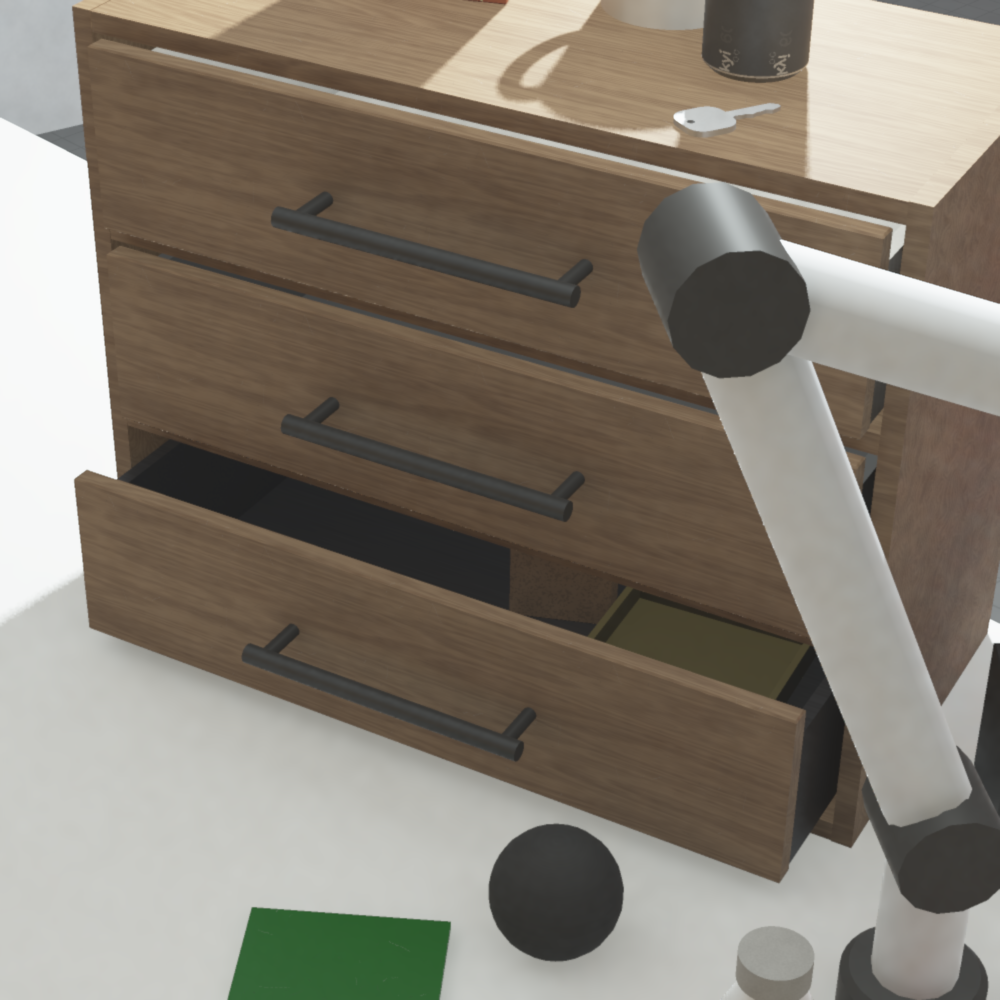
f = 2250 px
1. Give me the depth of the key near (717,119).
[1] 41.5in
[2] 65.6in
[1]
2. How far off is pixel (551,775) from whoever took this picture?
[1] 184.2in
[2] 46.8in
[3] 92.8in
[2]
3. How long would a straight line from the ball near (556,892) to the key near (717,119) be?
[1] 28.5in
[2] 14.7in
[2]
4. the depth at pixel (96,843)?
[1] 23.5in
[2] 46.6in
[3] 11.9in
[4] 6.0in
[2]
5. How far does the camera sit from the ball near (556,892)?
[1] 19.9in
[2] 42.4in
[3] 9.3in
[2]
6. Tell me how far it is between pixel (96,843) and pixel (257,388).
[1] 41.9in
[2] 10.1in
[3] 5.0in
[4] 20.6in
[2]
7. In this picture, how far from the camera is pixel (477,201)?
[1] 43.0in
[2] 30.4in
[1]
